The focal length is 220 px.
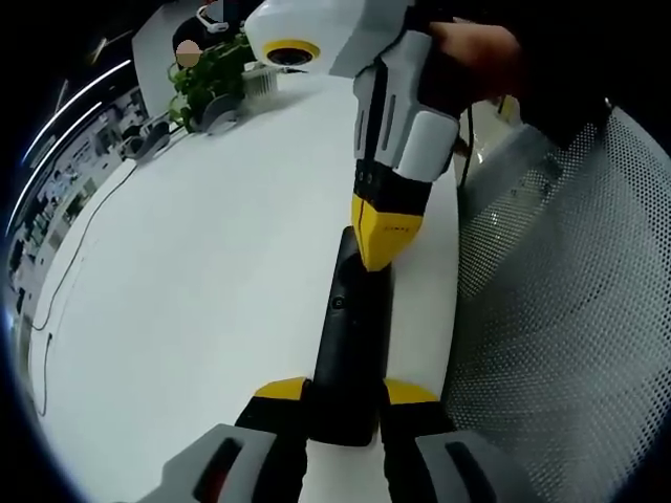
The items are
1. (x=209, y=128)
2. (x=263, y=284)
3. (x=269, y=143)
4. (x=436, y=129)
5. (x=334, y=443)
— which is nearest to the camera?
(x=436, y=129)

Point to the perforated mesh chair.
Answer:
(566, 314)

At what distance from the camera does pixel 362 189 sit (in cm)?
11.9

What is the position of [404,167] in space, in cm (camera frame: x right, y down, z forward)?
(2.4, -4.1, 8.1)

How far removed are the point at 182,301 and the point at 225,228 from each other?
0.083m

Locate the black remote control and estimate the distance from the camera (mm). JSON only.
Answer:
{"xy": [351, 335], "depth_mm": 129}

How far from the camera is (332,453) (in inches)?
3.81

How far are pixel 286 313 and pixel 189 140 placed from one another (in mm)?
540

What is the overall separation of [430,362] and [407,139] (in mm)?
126

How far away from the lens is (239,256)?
0.177 metres

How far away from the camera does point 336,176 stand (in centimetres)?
23.5

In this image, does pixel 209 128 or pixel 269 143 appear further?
pixel 209 128

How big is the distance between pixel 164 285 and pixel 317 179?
0.199m

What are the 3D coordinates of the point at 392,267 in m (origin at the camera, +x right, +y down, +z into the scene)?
(0.036, 0.000, 0.166)

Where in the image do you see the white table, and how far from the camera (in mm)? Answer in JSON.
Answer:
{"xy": [189, 272], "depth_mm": 169}

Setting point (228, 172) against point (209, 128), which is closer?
point (228, 172)

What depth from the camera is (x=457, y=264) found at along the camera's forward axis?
0.542ft

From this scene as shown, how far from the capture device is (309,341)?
0.454 ft

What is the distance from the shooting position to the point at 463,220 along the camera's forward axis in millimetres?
198

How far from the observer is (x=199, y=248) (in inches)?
7.25
